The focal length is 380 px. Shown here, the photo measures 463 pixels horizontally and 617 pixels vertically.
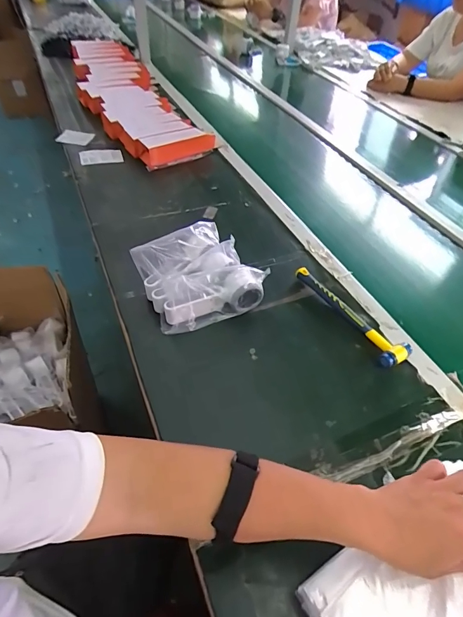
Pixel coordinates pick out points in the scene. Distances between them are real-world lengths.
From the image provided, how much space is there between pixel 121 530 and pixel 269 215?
73.1cm

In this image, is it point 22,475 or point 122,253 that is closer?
point 22,475

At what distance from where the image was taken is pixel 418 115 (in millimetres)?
1493

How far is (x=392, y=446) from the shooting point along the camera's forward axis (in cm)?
51.3

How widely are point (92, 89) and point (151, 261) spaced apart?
3.045 ft

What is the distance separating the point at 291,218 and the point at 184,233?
1.008 feet

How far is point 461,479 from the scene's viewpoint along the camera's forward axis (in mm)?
377

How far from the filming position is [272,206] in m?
0.934

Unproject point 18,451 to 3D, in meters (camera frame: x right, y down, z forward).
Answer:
(-0.158, 0.106, 0.283)

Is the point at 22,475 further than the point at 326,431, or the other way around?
the point at 326,431

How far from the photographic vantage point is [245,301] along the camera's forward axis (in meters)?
0.661

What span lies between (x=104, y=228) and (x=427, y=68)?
168.7 cm

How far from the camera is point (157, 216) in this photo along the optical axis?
861mm

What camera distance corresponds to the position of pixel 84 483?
0.950 feet

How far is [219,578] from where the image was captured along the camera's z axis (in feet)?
1.344

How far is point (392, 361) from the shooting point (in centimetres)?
59.6

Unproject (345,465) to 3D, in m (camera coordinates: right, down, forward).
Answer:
(0.148, 0.204, 0.496)

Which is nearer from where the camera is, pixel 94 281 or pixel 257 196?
pixel 257 196

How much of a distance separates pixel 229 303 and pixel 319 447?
0.273m

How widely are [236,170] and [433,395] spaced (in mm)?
756

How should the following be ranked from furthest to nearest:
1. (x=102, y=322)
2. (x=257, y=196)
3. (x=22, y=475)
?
(x=102, y=322)
(x=257, y=196)
(x=22, y=475)

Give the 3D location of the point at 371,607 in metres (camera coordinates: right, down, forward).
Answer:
(0.131, 0.278, 0.356)

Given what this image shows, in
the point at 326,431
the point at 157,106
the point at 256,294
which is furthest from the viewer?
the point at 157,106
